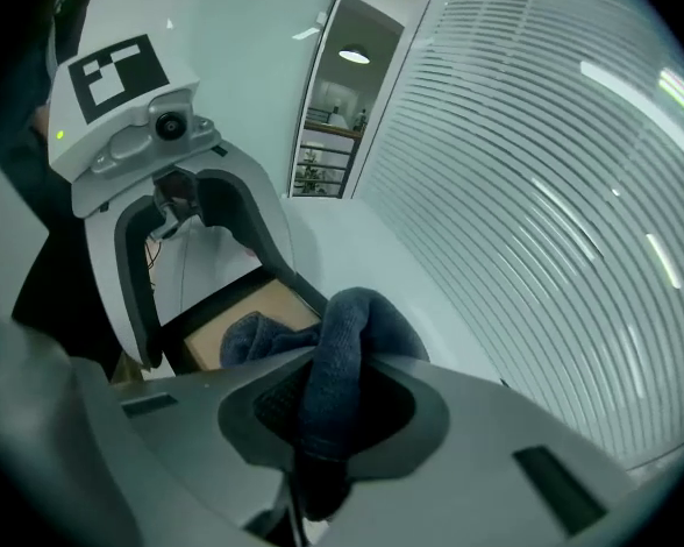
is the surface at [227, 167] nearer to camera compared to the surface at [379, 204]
Yes

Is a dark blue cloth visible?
Yes

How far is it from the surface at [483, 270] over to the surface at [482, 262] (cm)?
About 1.6 centimetres

